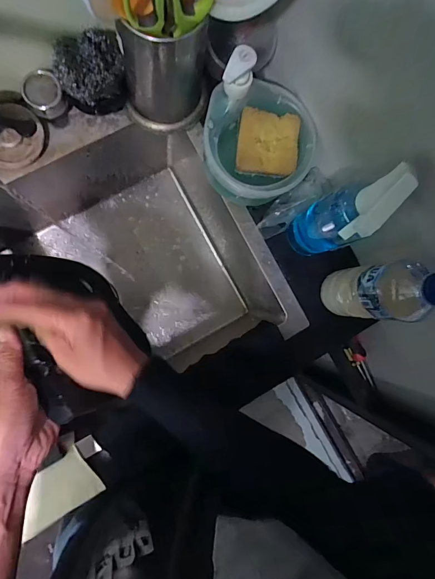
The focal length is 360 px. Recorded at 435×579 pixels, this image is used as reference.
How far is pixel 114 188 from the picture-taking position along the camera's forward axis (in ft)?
2.15

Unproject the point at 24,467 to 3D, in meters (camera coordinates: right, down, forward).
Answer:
(-0.180, 0.166, 0.334)

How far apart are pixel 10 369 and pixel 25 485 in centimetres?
11.0

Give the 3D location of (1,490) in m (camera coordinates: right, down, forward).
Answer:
(-0.191, 0.178, 0.316)

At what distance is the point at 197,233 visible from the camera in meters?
0.70

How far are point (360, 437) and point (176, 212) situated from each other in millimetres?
1424

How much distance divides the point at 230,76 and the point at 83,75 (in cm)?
17.4

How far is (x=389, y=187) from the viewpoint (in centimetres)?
29.8

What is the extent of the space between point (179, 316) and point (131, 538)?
1.295 ft

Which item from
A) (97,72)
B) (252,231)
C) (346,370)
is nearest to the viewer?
(97,72)

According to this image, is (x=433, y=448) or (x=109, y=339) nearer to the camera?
(x=109, y=339)

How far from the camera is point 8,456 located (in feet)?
1.05

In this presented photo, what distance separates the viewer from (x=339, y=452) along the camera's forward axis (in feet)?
4.98

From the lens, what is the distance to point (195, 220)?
2.276ft

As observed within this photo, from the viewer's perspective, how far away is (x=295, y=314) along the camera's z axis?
1.716ft

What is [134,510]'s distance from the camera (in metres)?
0.42

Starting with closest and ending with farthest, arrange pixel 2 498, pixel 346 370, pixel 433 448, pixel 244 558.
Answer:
pixel 244 558, pixel 2 498, pixel 433 448, pixel 346 370

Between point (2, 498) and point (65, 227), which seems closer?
point (2, 498)

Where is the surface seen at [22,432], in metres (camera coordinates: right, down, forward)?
(-0.180, 0.131, 0.330)

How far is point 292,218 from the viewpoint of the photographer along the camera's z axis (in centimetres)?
50.3

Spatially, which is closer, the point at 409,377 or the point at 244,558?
the point at 244,558

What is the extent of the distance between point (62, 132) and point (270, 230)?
317 millimetres

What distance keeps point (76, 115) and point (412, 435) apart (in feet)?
2.48
